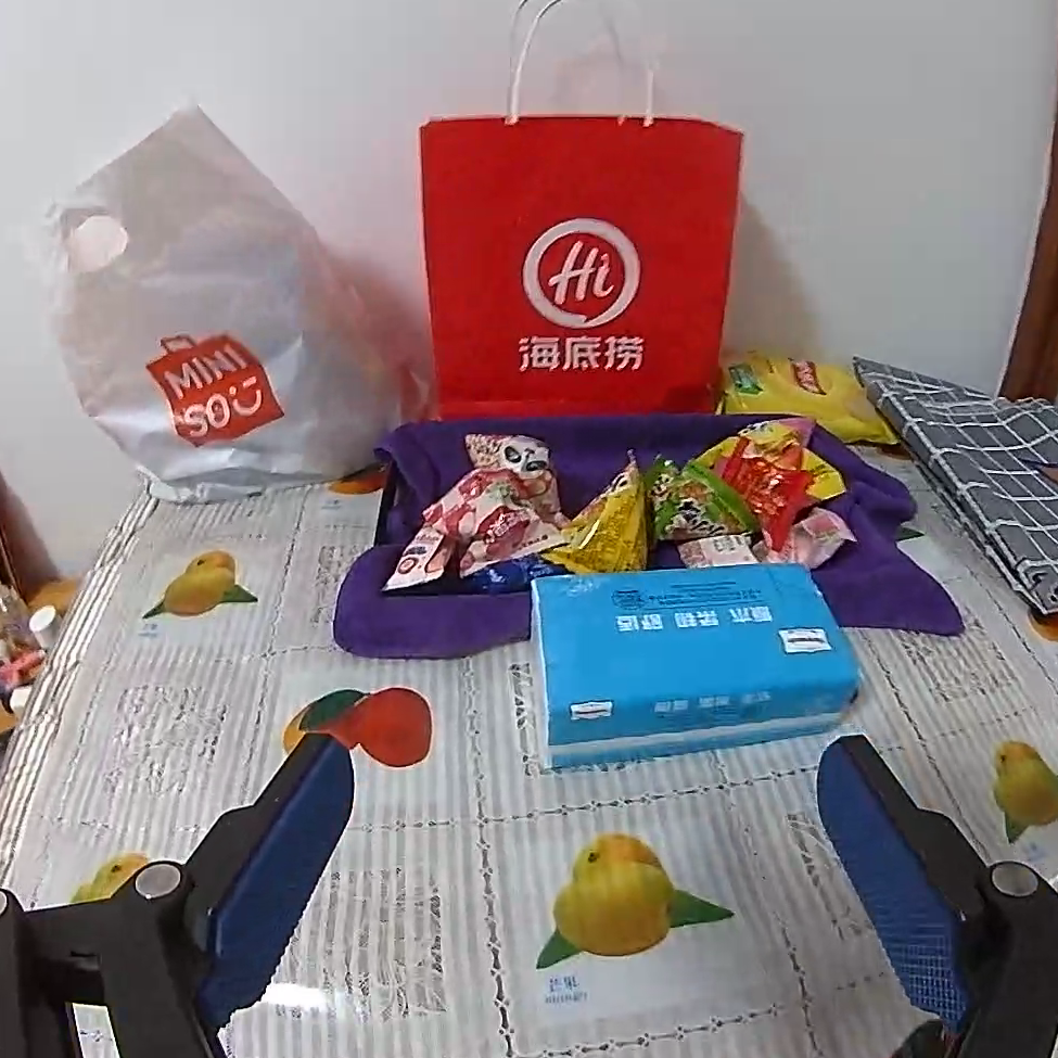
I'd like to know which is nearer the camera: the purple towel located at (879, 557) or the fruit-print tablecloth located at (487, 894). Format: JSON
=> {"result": "fruit-print tablecloth"}
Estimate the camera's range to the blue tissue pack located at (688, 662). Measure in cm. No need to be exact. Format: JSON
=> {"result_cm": 30}
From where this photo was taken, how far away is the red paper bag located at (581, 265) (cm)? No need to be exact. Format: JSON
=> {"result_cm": 45}
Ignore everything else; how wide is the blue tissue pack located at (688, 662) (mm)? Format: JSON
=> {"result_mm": 93}
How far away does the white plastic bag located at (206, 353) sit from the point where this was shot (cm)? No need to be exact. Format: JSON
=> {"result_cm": 40}
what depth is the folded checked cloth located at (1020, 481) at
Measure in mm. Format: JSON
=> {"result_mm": 525}
